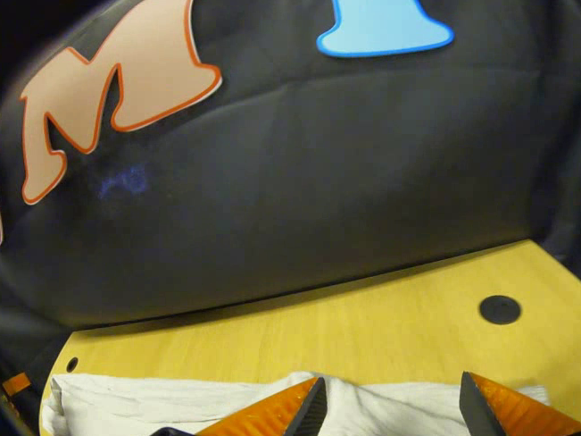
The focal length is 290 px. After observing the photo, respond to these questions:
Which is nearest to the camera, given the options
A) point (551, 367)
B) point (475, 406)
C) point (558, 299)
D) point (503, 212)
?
point (475, 406)

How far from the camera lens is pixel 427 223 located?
0.35 meters

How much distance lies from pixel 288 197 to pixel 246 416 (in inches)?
11.09

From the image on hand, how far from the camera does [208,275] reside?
408 millimetres

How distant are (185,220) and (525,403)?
0.40 m

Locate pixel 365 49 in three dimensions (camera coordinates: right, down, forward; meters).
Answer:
(0.063, -0.228, 0.276)

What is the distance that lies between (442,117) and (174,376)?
0.54 metres

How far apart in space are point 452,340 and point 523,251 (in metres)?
0.23

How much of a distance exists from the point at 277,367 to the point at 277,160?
0.28 m

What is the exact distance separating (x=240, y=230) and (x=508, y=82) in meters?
0.42

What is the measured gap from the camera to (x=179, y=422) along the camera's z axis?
0.842ft

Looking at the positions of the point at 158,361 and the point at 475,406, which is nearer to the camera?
the point at 475,406

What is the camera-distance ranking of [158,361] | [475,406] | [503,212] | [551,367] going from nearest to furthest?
[475,406] → [551,367] → [503,212] → [158,361]

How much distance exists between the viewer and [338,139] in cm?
31.7

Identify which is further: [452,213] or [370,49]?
[452,213]

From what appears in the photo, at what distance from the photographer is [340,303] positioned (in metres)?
0.39

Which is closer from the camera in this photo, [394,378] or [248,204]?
[394,378]

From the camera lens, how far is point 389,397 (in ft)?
0.72

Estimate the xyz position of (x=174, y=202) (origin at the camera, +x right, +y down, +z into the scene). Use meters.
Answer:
(-0.157, -0.029, 0.358)

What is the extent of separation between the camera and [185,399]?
295mm

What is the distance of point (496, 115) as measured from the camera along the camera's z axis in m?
0.28

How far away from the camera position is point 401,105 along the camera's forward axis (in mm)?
295

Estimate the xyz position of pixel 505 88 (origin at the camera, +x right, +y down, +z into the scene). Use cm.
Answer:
(25.1, -21.4, 26.2)
